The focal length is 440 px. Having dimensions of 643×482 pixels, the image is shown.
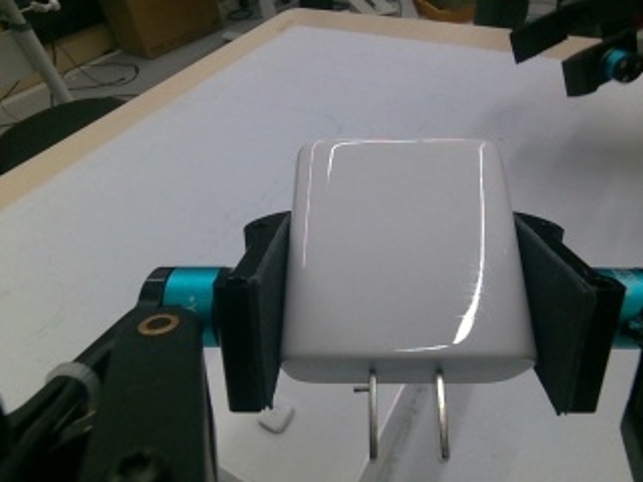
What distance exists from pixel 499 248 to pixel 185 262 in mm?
257

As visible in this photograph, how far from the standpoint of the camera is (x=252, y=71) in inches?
19.88

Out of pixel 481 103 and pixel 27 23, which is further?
pixel 27 23

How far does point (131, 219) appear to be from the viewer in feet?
1.117

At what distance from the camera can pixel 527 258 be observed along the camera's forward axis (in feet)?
0.249

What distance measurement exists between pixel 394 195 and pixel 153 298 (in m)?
0.045

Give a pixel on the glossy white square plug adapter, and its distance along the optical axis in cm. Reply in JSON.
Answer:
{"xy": [400, 258], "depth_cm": 7.5}

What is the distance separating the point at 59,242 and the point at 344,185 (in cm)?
31.7

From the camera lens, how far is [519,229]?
7.9 cm

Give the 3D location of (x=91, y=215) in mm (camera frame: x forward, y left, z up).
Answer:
(351, 176, 19)

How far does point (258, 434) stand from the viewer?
18.0 cm

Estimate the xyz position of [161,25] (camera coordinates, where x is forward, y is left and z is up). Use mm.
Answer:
(2348, 829, 1130)

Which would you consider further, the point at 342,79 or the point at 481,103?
the point at 342,79

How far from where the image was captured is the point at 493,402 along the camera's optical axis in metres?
0.203

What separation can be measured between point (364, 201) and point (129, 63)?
2650 mm

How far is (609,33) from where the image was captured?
0.937 ft

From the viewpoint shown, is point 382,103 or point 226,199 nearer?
point 226,199

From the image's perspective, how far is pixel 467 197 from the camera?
80mm
